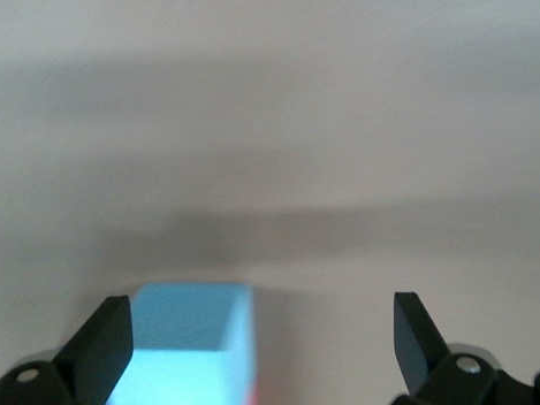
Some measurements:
Operator: The blue block, left or right of the fingertips, and how much?
Robot: Probably 3 centimetres to the left.
Operator: Find the distance between the blue block and the camera.
Robot: Roughly 18 centimetres from the viewpoint.
